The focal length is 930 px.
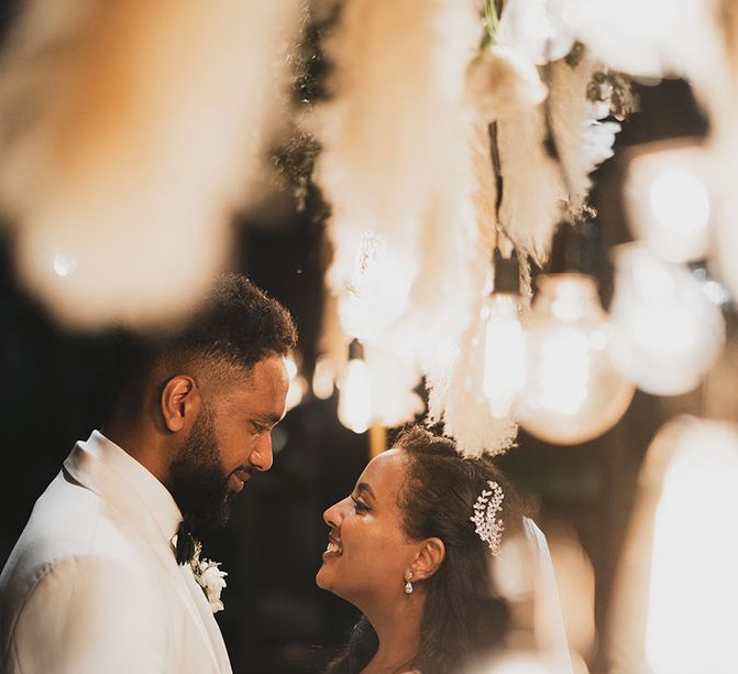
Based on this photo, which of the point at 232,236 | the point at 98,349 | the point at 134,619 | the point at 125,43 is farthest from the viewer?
the point at 98,349

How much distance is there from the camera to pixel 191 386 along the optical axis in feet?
6.86

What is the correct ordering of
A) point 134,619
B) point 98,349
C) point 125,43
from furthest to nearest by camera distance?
1. point 98,349
2. point 125,43
3. point 134,619

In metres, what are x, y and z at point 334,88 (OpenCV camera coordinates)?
(-0.09, -0.64, 2.40)

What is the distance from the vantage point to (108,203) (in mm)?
2513

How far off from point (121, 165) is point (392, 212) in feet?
2.34

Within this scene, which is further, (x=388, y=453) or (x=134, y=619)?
(x=388, y=453)

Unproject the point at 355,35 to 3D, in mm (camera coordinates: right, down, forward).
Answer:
(-33, -757, 2342)

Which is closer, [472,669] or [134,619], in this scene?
[134,619]

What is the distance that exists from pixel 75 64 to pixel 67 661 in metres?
1.36

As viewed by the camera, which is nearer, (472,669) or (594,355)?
(472,669)

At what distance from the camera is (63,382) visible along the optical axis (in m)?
5.13

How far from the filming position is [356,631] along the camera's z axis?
8.89ft

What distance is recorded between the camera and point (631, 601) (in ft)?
15.3

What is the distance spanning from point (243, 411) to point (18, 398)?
4.94 metres

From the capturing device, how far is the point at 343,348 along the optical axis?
8.68 feet

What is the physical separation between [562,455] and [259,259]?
1.77 meters

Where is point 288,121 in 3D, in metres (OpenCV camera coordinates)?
(-0.21, -0.57, 2.47)

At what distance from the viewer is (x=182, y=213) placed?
2.64m

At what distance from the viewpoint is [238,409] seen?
2.13 metres

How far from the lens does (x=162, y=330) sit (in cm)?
215

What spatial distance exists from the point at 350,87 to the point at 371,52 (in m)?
0.10

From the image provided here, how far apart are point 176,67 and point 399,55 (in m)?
0.56
